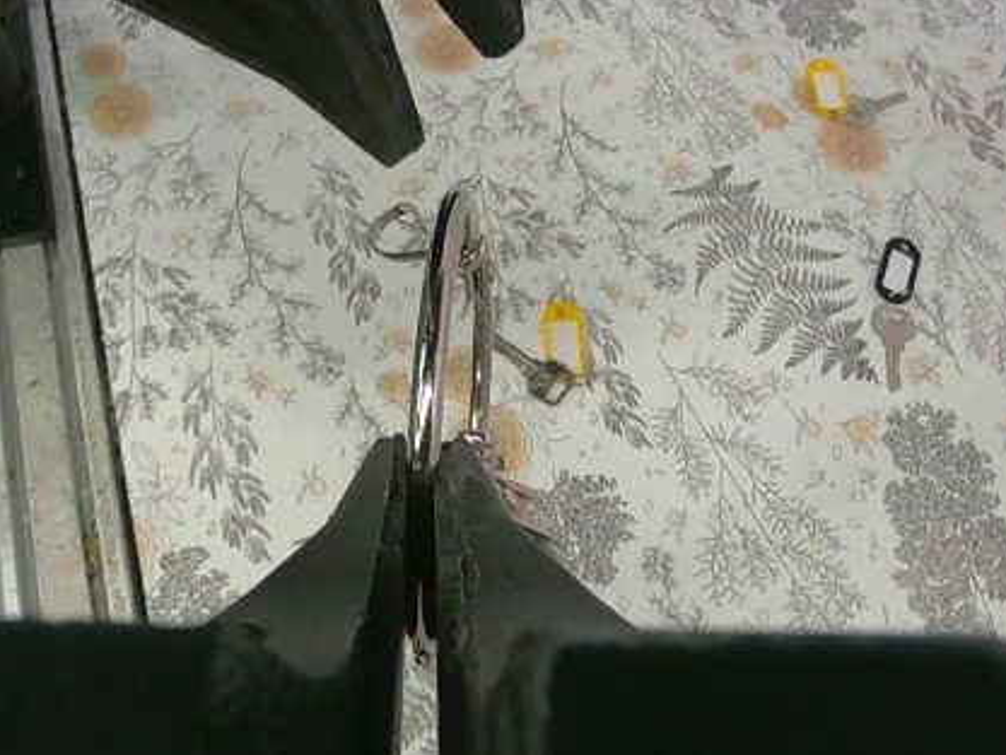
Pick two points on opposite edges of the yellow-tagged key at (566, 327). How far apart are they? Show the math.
Real size ≈ 3.9 cm
Edges: (566, 300), (566, 367)
Size in pixels = 367 − 300 = 67 px
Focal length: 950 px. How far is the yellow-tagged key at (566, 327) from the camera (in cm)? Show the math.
Distance = focal length × real size / size in pixels = 950 × 3.9 / 67 = 55.3 cm
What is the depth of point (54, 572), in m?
0.439
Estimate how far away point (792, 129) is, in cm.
59.5
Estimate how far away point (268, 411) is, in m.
0.483
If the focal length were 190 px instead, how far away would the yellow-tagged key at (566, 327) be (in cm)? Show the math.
Distance = focal length × real size / size in pixels = 190 × 3.9 / 67 = 11.1 cm
